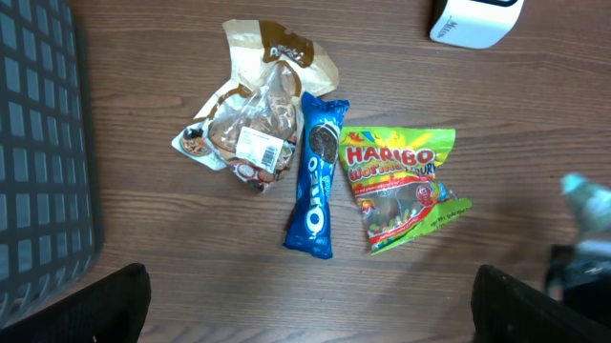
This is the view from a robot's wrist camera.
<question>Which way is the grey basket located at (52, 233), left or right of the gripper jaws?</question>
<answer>left</answer>
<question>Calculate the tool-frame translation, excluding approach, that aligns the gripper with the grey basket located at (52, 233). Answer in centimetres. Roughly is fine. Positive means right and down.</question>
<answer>[-23, 10]</answer>
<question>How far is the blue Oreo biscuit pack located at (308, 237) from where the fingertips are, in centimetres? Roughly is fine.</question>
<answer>26</answer>
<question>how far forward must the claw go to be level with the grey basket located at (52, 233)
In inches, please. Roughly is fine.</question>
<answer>6</answer>
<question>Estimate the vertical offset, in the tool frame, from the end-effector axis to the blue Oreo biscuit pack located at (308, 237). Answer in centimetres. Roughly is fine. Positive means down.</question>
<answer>15</answer>
